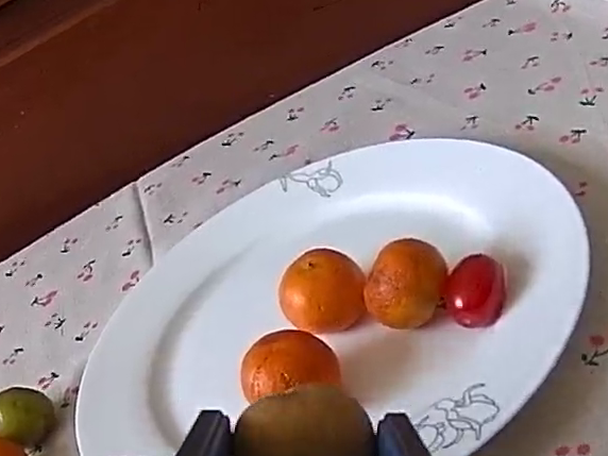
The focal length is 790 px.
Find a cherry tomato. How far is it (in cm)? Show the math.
Pixel: (477, 281)
Edge pixels: (474, 254), (474, 327)
Apparent size = 327 − 254 = 73 px
Actual size ≈ 2.4 cm
Distance = focal length × actual size ÷ apparent size = 790 × 2.4 ÷ 73 = 26.0 cm
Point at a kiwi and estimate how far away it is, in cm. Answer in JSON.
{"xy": [300, 443], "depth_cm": 13.4}
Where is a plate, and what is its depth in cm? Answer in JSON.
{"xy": [164, 362], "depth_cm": 31.9}
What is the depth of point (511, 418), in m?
0.21
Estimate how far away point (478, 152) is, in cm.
32.3
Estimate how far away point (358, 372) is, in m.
0.27
